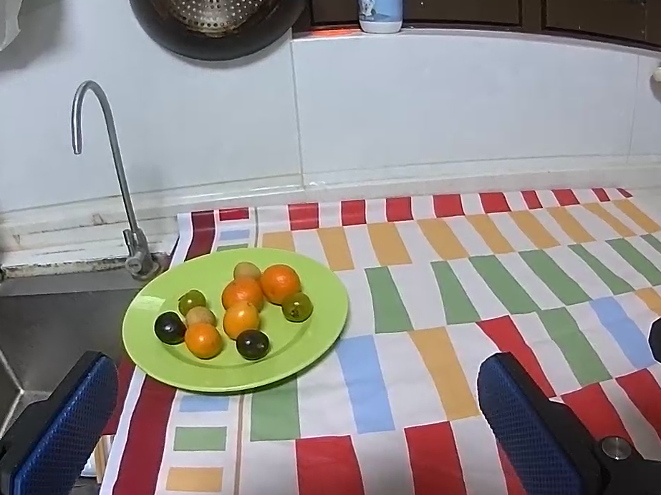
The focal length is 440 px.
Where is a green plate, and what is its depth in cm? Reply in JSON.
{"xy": [296, 343], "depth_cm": 38.0}
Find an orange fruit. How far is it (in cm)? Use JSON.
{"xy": [281, 282], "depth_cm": 42.6}
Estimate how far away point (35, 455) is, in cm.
6.4
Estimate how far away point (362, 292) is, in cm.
45.7
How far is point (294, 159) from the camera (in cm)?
60.2
